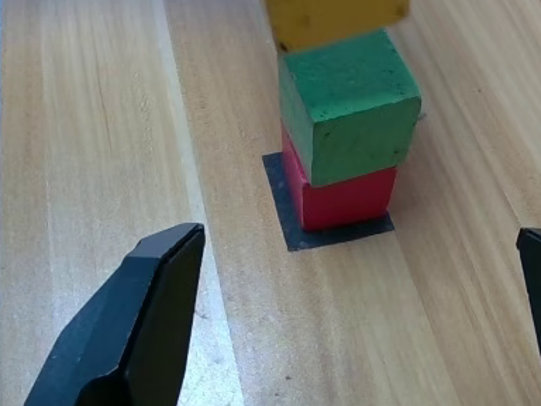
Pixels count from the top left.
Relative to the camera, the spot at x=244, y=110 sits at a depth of 28.5 cm.
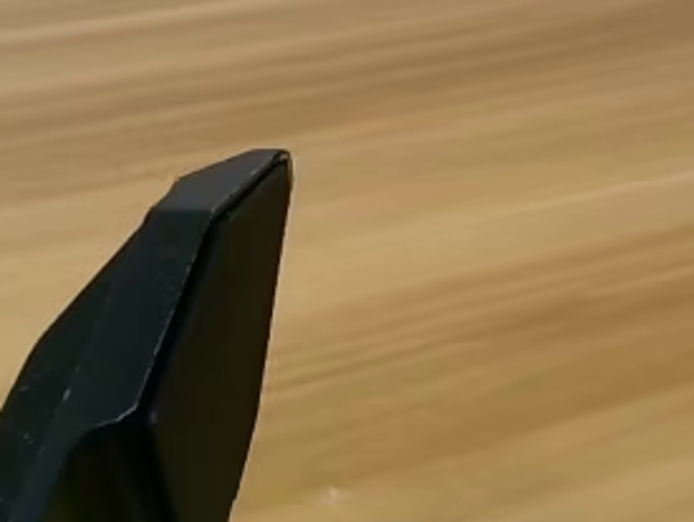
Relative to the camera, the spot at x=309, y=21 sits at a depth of 46.8 cm.
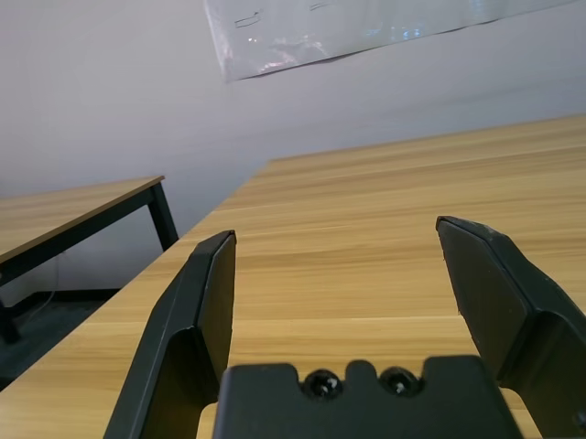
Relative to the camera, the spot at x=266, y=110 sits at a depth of 119.5 cm.
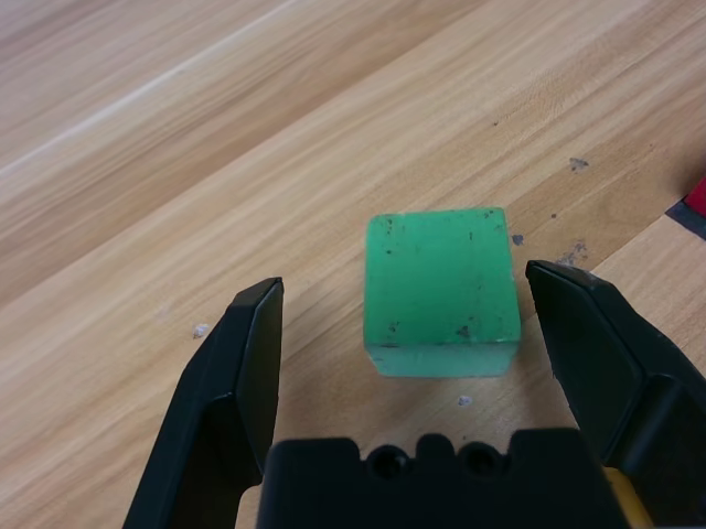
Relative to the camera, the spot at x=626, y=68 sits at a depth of 18.7 cm.
